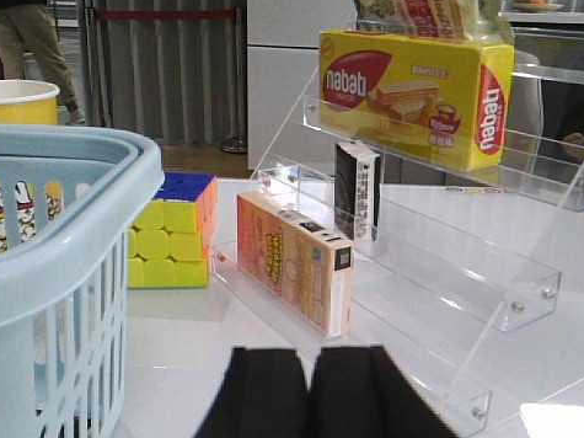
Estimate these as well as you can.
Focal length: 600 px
distance from camera to the orange box at (295,261)? 51.1 cm
If you measured straight from pixel (457,67) to the orange box at (295,261) with a ruler, what would you get? 20.0 cm
Let me know the depth of pixel (49,377). 26.2 cm
What distance is pixel (166,412) from the camera at? 41.3 cm
Compute the norm of the vector from pixel (171,406) to pixel (49,377). 16.9 cm
Tell me: pixel (577,423) or pixel (576,302), which is nearer the camera? Pixel (577,423)
How far are pixel (576,302) and pixel (577,423) from each other? 18.7 cm
